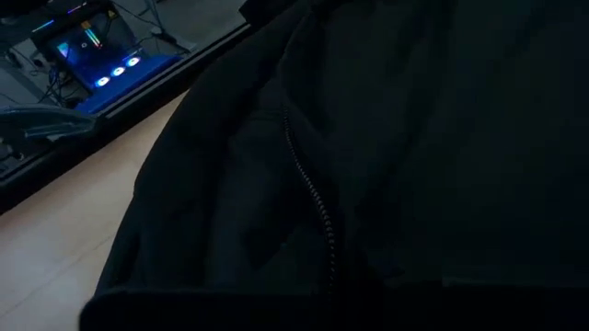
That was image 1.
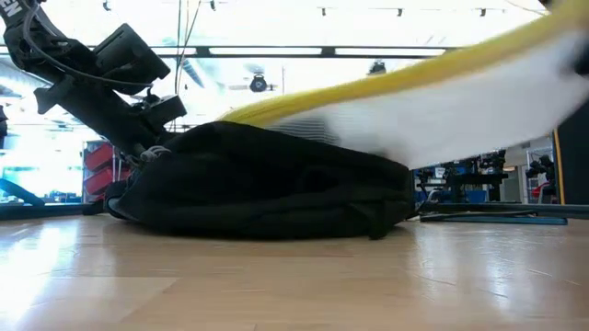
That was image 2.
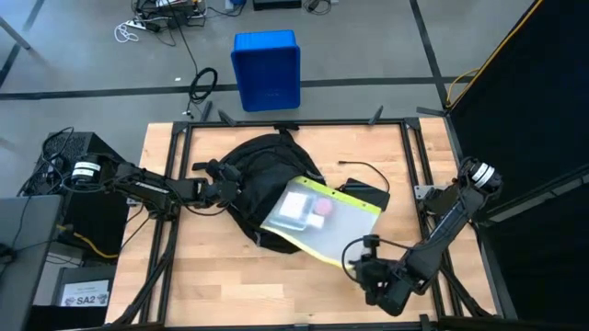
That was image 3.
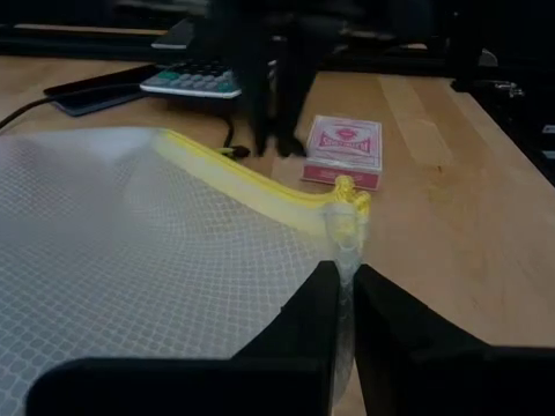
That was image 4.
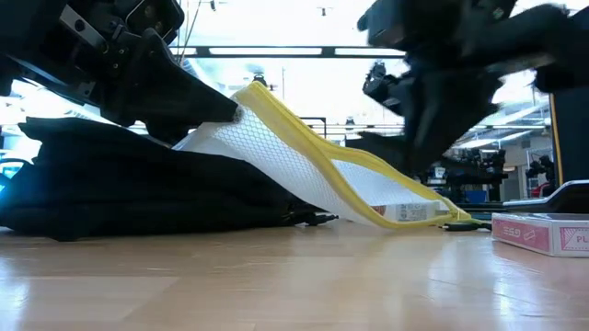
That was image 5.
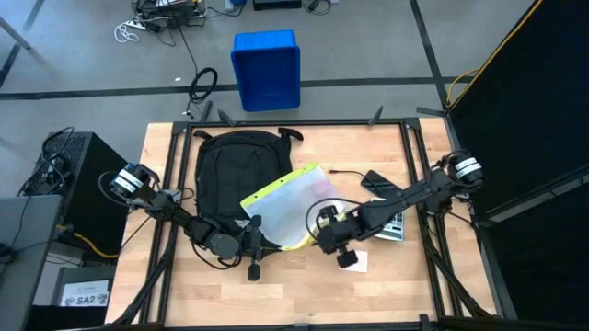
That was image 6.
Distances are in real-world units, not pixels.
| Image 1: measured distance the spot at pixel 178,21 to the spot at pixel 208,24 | 38.3 centimeters. |
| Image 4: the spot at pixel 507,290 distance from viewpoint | 22.8 centimeters. |
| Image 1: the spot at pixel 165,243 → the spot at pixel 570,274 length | 15.9 centimeters. |
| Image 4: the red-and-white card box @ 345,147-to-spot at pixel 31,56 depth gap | 23.5 centimeters. |
